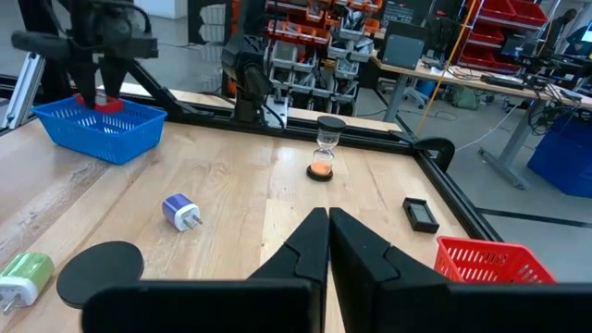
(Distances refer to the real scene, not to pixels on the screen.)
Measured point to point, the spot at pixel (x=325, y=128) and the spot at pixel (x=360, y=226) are 39 centimetres apart.
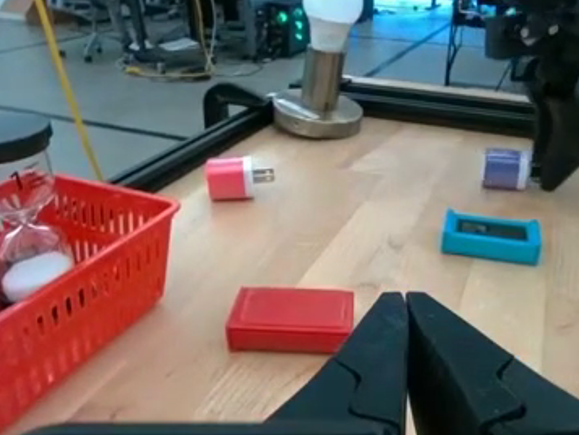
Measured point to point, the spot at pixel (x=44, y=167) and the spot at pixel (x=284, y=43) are 371 centimetres apart.
